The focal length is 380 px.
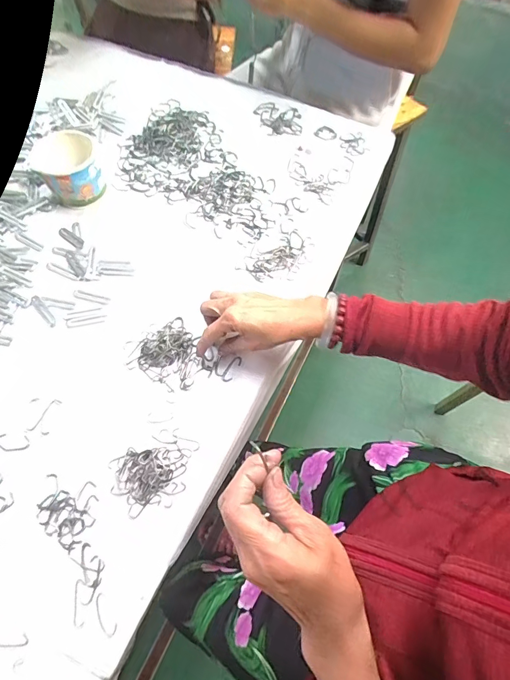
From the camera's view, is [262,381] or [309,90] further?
[309,90]

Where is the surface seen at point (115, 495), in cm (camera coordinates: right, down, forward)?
(-15.0, 16.7, 41.0)

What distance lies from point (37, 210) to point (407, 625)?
2.289 feet

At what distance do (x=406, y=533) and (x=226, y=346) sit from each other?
0.262 m

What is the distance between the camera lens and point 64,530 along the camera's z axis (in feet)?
1.292

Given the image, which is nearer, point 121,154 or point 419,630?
point 419,630

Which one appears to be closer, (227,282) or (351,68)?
(227,282)

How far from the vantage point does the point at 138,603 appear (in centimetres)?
37.0

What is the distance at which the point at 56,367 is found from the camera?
481 millimetres

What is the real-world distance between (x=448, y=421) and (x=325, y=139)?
0.973 meters

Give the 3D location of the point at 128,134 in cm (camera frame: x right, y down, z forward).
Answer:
(-22.8, -36.9, 68.4)

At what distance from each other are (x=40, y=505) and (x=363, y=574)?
33.3 cm

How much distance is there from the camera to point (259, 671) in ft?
1.455

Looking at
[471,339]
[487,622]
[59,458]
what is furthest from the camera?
[59,458]

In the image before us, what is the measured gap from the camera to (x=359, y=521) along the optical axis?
1.263 ft

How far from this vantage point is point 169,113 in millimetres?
707

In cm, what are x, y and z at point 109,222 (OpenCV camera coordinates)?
(-22.6, -18.4, 59.3)

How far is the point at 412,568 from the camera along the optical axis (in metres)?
0.325

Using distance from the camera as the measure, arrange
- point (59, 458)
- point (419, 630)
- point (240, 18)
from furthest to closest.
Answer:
point (240, 18)
point (59, 458)
point (419, 630)

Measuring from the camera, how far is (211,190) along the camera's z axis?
61.2 cm

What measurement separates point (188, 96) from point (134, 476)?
0.674 meters

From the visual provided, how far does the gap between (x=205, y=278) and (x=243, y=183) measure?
0.626ft

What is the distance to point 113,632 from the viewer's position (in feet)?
1.174
